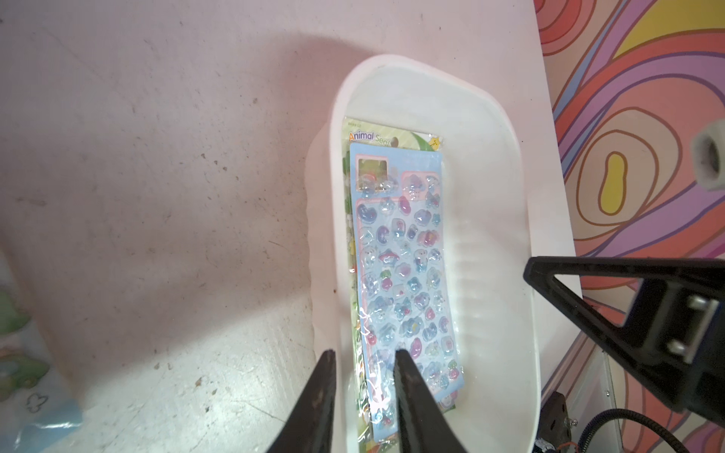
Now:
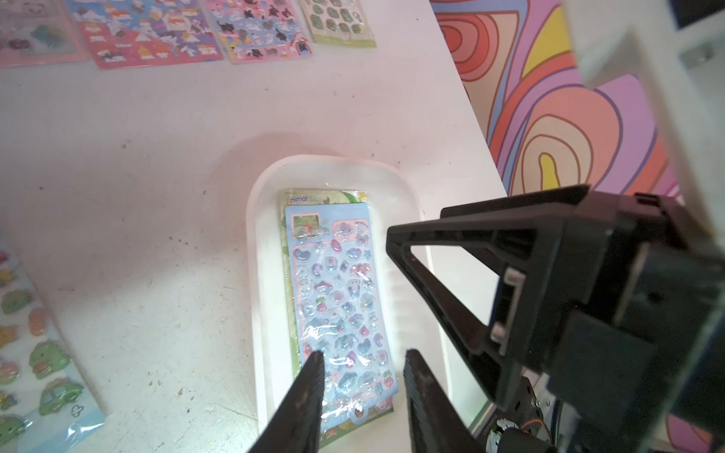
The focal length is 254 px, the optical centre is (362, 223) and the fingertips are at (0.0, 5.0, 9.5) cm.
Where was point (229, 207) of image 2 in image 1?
[285, 130]
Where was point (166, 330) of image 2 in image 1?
[186, 291]
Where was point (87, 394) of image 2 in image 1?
[56, 377]
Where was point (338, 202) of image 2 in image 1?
[407, 146]
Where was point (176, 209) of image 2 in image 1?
[215, 115]
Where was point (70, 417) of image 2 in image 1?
[25, 412]
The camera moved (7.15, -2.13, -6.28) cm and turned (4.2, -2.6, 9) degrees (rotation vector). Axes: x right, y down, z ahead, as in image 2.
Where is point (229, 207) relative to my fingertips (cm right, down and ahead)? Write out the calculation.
In image 1: (285, 130)
Lens distortion: small
With the camera's turn undone = (285, 130) rotated by (-4.2, 2.6, -9) degrees = (287, 163)
Parallax in x = 287 - 229 = 58 px
Pixels from centre = 287 - 362 = -75 px
Depth = (focal length * move right - pixels from centre * move ahead) / parallax = (254 * 7.15 - (-75) * (-6.28)) / 58 = (1816.1 - 471) / 58 = 1345.1 / 58 = 23.2 cm
Right of the camera ~ -12.2 cm
Down from the camera ~ -1.3 cm
From the fingertips = (right, down, depth) - fingertips = (-12.2, -1.3, 23.2) - (0.0, 5.0, 9.5) = (-12.2, -6.3, 13.7) cm
If I closed now, would that point be between the fingertips? no
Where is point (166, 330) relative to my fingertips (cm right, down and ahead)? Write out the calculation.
In image 1: (186, 291)
Lens distortion: small
With the camera's turn undone = (186, 291) rotated by (-4.2, 2.6, -9) degrees = (212, 335)
Parallax in x = 212 - 166 = 46 px
Pixels from centre = 212 - 362 = -150 px
Depth = (focal length * move right - pixels from centre * move ahead) / parallax = (254 * 7.15 - (-150) * (-6.28)) / 46 = (1816.1 - 942) / 46 = 874.1 / 46 = 19.0 cm
Right of the camera ~ -14.7 cm
Down from the camera ~ 7.6 cm
From the fingertips = (right, down, depth) - fingertips = (-14.7, 7.6, 19.0) - (0.0, 5.0, 9.5) = (-14.7, 2.6, 9.5) cm
If I closed now, would that point be between the fingertips? no
